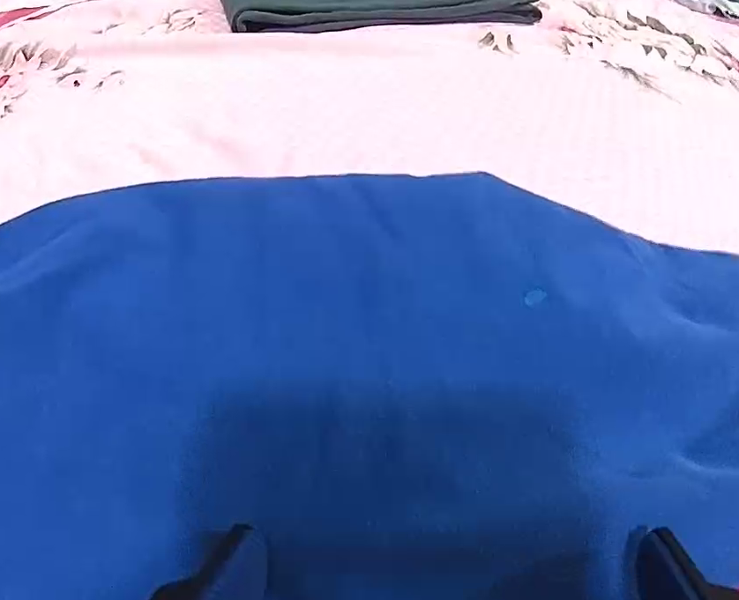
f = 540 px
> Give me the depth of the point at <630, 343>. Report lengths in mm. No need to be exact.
The depth is 133 mm.
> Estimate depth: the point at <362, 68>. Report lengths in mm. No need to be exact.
The camera is 308 mm from the point at <362, 68>.
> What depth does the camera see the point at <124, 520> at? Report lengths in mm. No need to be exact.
Approximately 107 mm.
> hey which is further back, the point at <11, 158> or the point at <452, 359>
That would be the point at <11, 158>.
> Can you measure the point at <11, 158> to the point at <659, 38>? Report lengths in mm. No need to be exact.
It comes to 536 mm.
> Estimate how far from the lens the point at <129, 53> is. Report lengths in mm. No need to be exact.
It's about 331 mm away.
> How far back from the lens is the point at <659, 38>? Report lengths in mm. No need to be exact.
Depth: 433 mm.
